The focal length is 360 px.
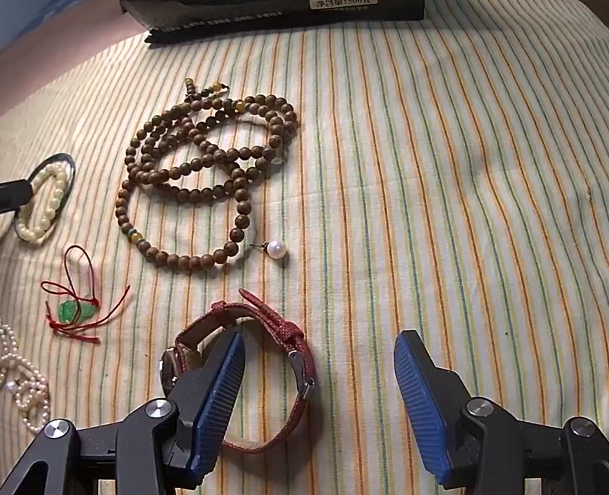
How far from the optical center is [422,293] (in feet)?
0.462

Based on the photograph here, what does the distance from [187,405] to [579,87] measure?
262mm

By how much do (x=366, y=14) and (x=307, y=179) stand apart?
0.143 m

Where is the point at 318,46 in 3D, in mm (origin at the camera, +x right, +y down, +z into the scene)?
(8, -133, 214)

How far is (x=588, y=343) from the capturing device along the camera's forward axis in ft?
0.376

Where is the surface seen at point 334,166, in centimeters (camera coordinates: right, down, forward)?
(1.5, -3.9, 17.2)

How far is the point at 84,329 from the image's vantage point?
0.165 metres

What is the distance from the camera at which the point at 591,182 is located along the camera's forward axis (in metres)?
0.143

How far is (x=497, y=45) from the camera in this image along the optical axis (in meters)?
0.187

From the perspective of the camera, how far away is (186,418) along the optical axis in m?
0.072

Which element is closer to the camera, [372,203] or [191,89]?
[372,203]

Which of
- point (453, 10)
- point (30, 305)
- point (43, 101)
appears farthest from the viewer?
point (43, 101)

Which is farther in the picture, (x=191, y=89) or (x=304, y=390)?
(x=191, y=89)

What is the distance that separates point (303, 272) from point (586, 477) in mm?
129

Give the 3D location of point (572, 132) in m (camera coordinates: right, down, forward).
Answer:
(0.150, -0.065, 0.156)

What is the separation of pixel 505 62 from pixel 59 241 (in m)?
0.304

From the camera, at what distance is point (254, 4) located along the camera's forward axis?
21.6cm

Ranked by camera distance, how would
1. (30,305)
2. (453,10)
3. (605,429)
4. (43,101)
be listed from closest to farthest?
(605,429) < (30,305) < (453,10) < (43,101)

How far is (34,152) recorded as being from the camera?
0.796ft

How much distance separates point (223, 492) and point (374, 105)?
0.201m

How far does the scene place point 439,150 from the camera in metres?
0.166

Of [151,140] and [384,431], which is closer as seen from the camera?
[384,431]

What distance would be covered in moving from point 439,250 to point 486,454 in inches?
3.92
